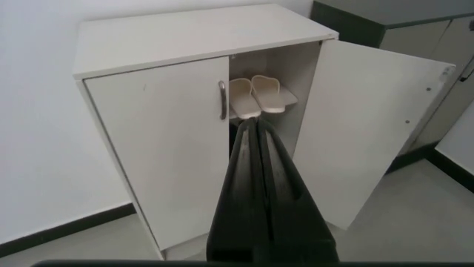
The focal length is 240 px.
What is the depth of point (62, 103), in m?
0.62
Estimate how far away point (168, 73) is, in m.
0.40
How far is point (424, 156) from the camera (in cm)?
127.5
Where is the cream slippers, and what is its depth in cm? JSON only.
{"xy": [264, 94], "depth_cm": 65.9}
